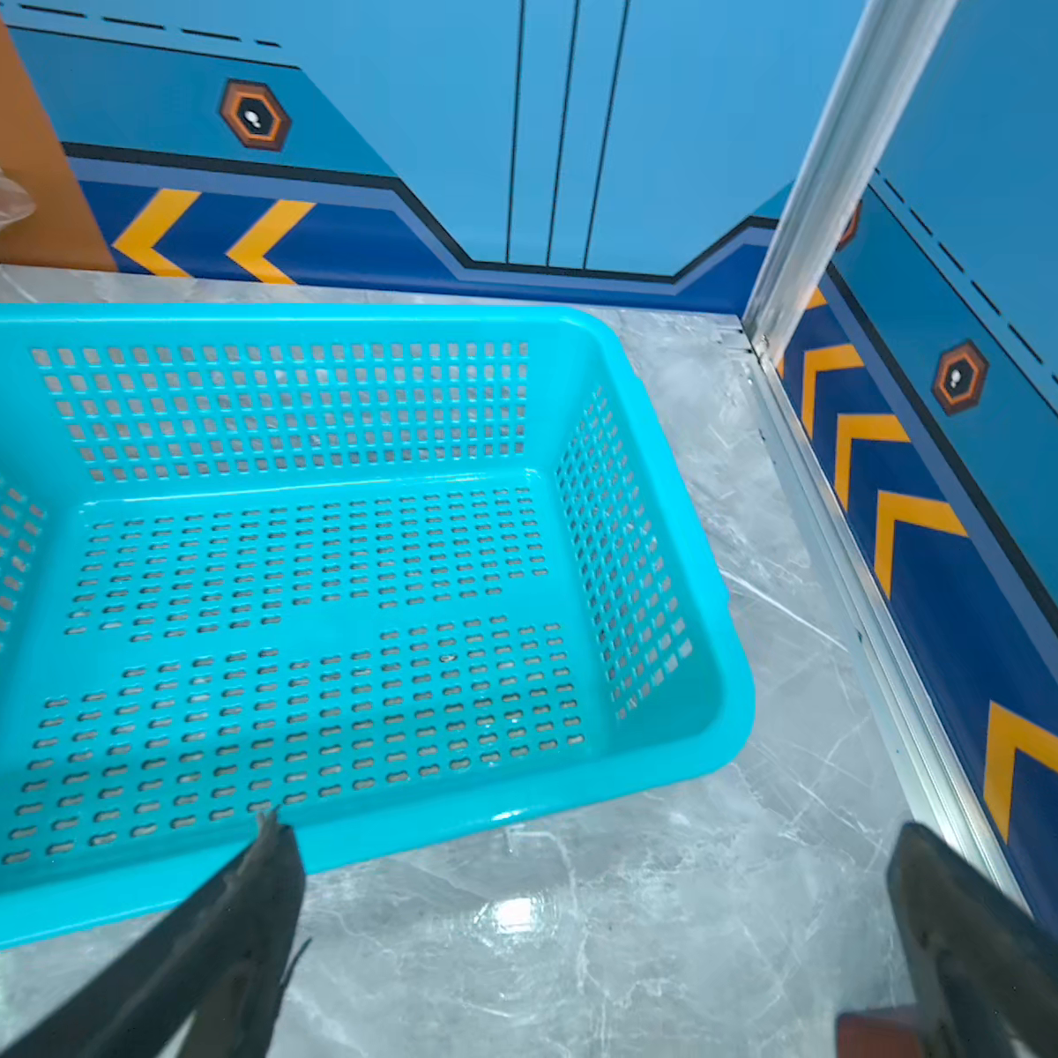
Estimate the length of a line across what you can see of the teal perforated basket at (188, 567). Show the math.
True size ≈ 24.0 cm
Edges: (131, 305), (253, 814)
Size in pixels = √((253 − 131)² + (814 − 305)²) = 523 px
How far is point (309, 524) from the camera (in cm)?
36.3
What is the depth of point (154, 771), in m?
0.274
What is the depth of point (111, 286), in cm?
46.0
